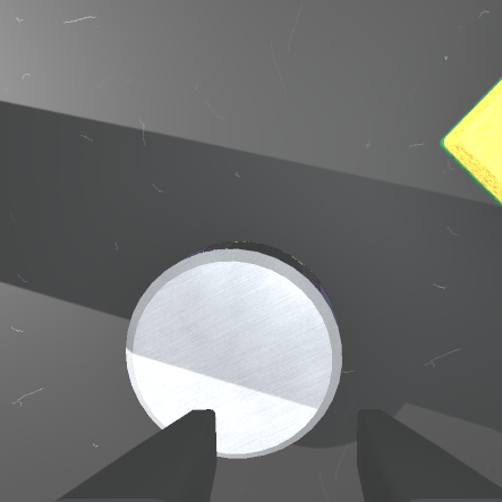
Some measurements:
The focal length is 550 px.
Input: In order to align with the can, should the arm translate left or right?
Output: left
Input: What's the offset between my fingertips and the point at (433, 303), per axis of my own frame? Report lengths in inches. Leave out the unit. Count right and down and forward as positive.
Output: (2.5, -0.6, 3.7)
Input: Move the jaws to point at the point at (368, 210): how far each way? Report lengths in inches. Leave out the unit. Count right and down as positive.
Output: (1.4, -2.1)
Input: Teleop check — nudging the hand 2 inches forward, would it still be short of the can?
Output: yes
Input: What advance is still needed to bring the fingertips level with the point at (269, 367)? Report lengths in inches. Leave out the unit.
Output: 2.4
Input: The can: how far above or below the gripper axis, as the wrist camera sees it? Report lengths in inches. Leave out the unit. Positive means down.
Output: -0.2
